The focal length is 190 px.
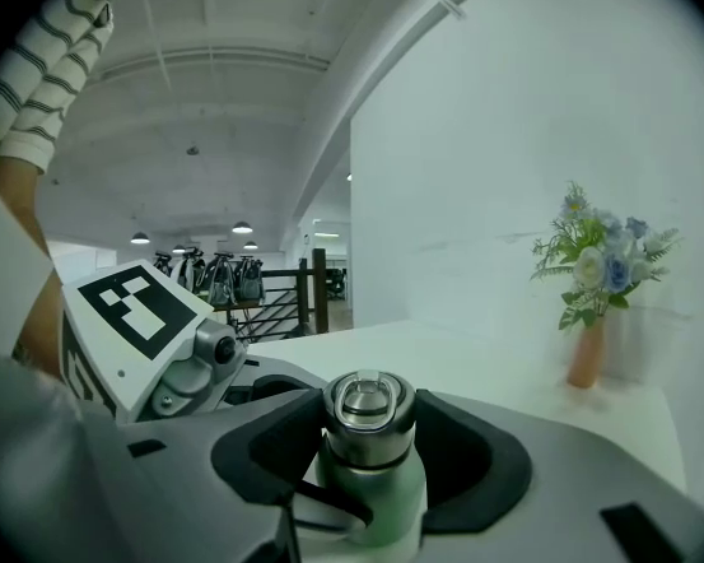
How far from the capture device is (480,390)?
0.26 m

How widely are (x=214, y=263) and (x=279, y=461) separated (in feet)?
6.11

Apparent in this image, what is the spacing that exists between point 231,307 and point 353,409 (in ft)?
5.84

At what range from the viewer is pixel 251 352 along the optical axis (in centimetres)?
48.1

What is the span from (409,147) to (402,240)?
41.7cm

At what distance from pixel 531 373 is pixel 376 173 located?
3.618 ft

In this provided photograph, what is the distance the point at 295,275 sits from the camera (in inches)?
99.16

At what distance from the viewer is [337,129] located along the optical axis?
1.43 meters

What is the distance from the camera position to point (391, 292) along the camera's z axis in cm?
90.2

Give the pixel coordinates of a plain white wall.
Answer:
(532, 125)

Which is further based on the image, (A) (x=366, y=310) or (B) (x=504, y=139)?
(A) (x=366, y=310)

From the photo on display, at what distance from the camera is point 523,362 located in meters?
0.31

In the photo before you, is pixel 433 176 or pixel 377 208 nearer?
pixel 433 176

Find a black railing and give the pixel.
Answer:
[281, 296]

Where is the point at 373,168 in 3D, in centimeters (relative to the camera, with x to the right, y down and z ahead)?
(11.6, -65.1, 102.7)

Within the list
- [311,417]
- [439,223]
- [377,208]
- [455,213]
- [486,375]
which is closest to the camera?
[311,417]

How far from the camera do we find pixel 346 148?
5.614 ft

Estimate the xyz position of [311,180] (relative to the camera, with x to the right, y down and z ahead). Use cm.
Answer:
(-55.2, -135.4, 242.4)

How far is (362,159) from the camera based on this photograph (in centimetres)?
115.9
